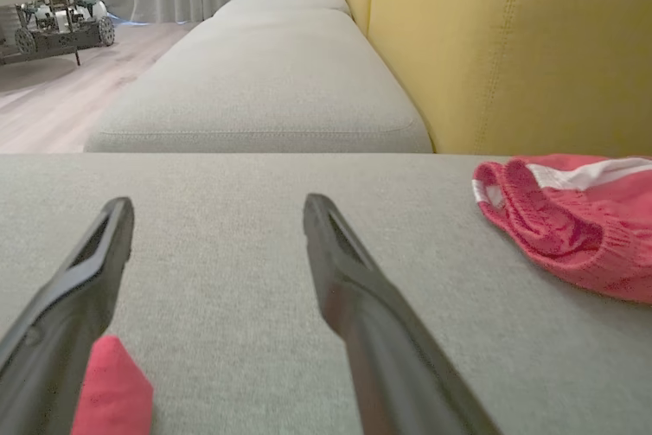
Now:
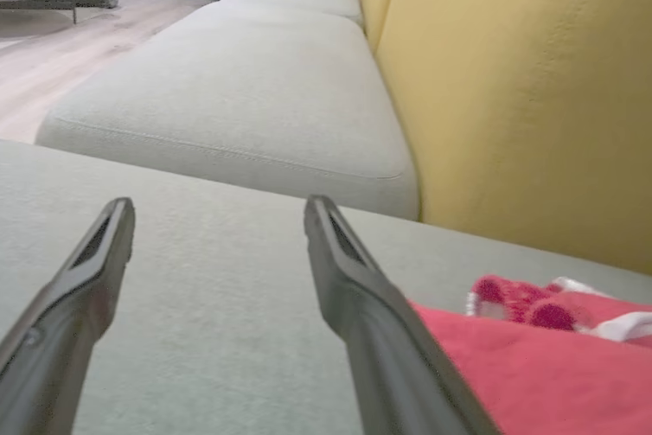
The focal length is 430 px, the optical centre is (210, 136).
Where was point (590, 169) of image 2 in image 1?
[564, 80]
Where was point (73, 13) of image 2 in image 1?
[75, 56]
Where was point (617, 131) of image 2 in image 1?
[578, 43]
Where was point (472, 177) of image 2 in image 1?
[469, 110]
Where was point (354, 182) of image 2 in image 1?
[371, 137]
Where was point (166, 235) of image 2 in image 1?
[226, 185]
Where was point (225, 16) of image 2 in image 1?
[223, 27]
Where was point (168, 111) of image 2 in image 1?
[195, 108]
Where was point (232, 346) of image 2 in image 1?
[298, 239]
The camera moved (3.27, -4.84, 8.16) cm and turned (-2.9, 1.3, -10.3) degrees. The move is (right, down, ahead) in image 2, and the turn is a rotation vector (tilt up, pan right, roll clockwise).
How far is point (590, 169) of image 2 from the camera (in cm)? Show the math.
Same point in image 1: (564, 80)
Lens distortion: too large to triangulate
Depth by eye: about 40.8 cm
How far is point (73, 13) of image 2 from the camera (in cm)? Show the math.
Same point in image 1: (75, 56)
Lens distortion: small
Corrected for the turn = (75, 56) rotated by (2.9, -1.3, 10.3) degrees = (81, 8)
Shift in x = 81 - 73 = 8 px, too small to triangulate
Depth by eye: about 263.3 cm
